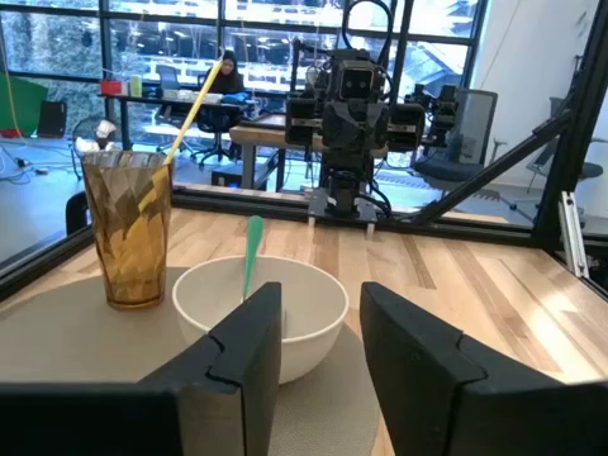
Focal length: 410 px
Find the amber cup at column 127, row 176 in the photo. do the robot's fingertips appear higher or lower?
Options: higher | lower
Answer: lower
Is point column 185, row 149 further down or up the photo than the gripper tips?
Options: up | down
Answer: up
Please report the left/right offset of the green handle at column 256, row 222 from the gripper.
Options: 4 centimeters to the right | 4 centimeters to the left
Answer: 4 centimeters to the left
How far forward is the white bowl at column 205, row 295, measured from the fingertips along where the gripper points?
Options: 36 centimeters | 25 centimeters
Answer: 25 centimeters
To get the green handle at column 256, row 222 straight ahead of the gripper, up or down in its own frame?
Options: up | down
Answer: down
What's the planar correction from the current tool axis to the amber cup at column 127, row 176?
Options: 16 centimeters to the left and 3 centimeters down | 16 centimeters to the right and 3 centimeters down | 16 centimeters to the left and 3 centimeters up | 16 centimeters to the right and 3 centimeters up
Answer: 16 centimeters to the left and 3 centimeters down
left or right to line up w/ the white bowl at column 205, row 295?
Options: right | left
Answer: left
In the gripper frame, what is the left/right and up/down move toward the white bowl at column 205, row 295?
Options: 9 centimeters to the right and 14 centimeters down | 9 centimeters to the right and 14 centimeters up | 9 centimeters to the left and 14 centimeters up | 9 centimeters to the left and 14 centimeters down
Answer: 9 centimeters to the left and 14 centimeters down
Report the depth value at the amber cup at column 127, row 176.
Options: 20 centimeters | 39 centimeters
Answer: 39 centimeters
